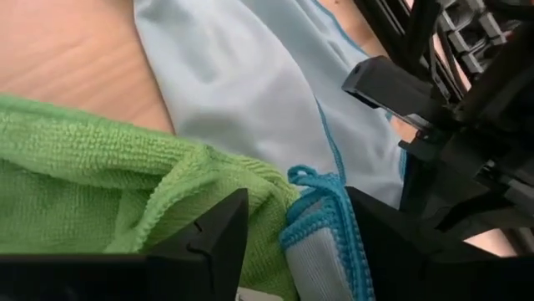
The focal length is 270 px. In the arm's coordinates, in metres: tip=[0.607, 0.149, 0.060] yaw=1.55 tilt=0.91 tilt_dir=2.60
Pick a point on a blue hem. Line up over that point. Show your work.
Blue hem: pixel (343, 226)
Going straight down, the gripper lands at: (280, 202)
Offset right in the picture ≈ 0.007 m
Offset up in the picture ≈ -0.013 m
Picture right, in the arm's axes = (cos(yaw), sin(yaw)) = (cos(1.55), sin(1.55)) = (0.021, 1.000)
Picture up, in the arm's axes = (-sin(yaw), cos(yaw)) = (-1.000, 0.021)
Move = offset right × picture right + offset up × picture up = 0.007 × (0.021, 1.000) + (-0.013) × (-1.000, 0.021) = (0.013, 0.007) m
Goal = tip + move = (0.607, 0.149) + (0.013, 0.007) = (0.620, 0.156) m
Length of the move = √(0.013² + 0.007²) = 0.015 m
Lined up to begin with (within 0.02 m)? 0.015 < 0.02, so yes
